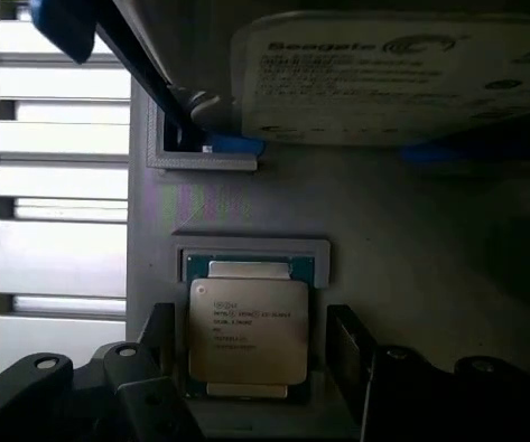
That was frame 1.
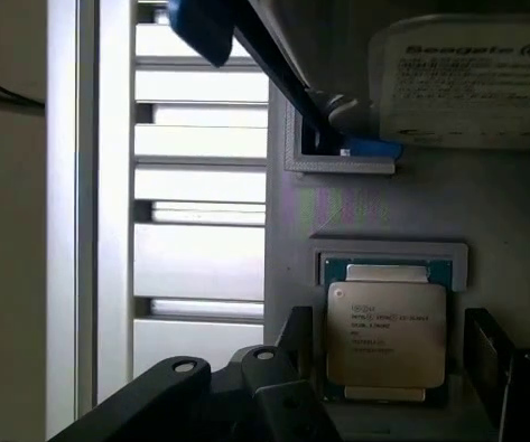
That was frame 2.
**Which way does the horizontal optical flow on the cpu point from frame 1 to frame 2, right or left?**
right

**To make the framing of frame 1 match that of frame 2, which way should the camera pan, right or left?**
left

